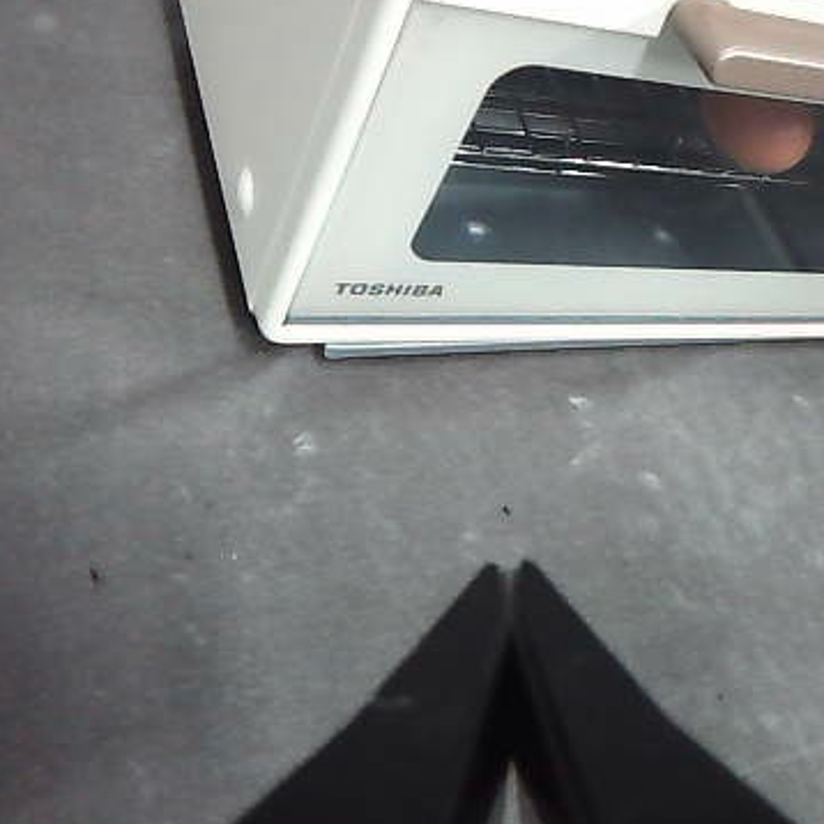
In this wrist-cam shot, is the handle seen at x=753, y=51 on the left or the right side of the fingers?
Options: right | left
-> right
In which direction and by how much should the end effector translate sideways to align with the egg?
Options: 91 millimeters to the right | 91 millimeters to the left
-> 91 millimeters to the right
need the TCP aimed at the handle, camera frame up or down?
Options: down | up
-> up
Determine if the end effector, advanced 420 millimeters along its pointing direction, would still be short of the egg.
Options: No | Yes
-> No
